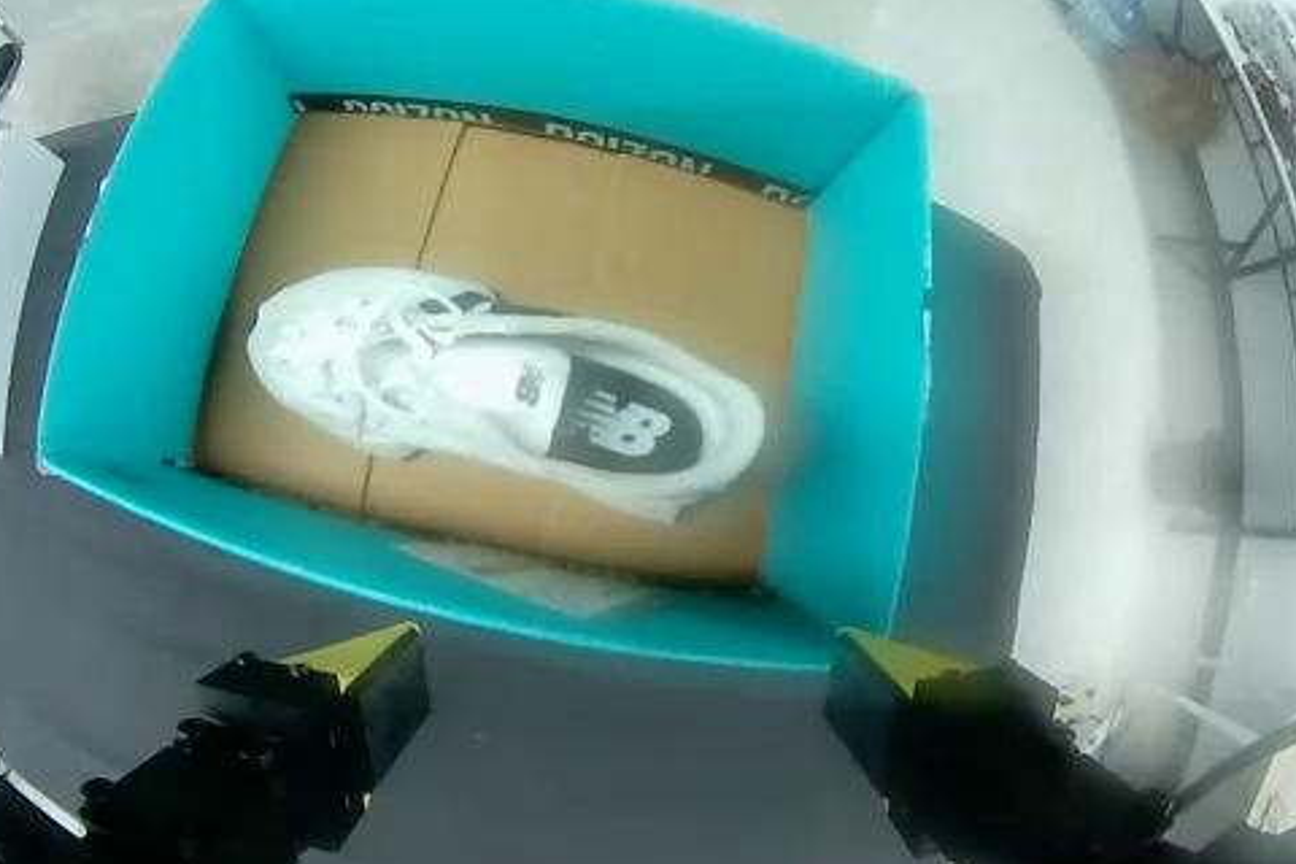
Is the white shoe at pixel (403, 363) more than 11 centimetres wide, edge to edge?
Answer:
no
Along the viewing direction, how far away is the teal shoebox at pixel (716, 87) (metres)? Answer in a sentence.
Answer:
From where the picture was taken, the teal shoebox at pixel (716, 87) is about 0.274 metres away.
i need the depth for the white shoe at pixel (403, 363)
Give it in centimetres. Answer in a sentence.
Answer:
The white shoe at pixel (403, 363) is at a depth of 25.6 centimetres.
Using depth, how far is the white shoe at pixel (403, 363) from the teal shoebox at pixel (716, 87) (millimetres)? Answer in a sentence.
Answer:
The segment joining the white shoe at pixel (403, 363) and the teal shoebox at pixel (716, 87) has a length of 222 millimetres.
